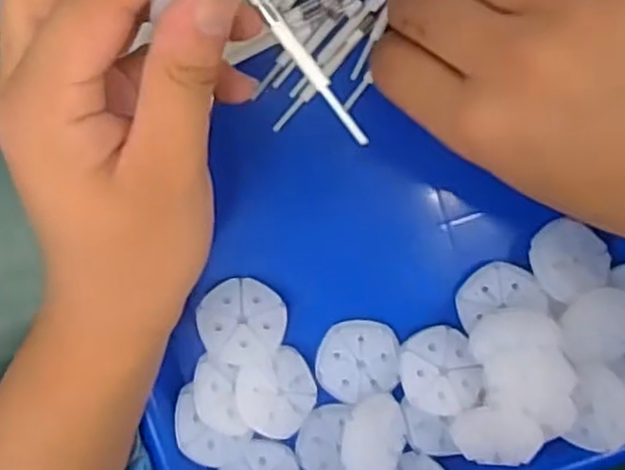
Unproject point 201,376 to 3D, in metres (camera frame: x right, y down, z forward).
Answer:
(-0.048, 0.061, 0.315)

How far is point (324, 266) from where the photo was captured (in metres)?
0.339

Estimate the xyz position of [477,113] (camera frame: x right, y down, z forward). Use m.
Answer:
(0.055, -0.041, 0.246)

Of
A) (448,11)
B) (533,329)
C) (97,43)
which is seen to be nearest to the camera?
(97,43)

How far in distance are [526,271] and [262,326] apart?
121mm

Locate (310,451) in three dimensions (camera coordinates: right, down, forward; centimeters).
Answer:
(-0.1, 9.9, 34.1)

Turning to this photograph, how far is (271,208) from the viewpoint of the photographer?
0.332m

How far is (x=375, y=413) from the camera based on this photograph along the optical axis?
12.78 inches

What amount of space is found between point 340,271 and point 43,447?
5.85 inches

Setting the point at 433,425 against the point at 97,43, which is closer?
the point at 97,43

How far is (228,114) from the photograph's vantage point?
319 millimetres

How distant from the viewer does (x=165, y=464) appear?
12.49 inches

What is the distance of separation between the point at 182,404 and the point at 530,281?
163mm

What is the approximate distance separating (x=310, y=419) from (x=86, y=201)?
16.9 centimetres

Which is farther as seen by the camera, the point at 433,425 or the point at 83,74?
the point at 433,425

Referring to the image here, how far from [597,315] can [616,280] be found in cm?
2.0

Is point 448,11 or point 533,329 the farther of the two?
point 533,329

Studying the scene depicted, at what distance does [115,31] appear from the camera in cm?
20.8

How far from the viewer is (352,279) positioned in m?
0.340

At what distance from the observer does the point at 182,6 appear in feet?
0.658

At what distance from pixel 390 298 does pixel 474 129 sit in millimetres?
113

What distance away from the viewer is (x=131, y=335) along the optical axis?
0.805ft

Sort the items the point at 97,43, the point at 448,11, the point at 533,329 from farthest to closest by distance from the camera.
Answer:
1. the point at 533,329
2. the point at 448,11
3. the point at 97,43
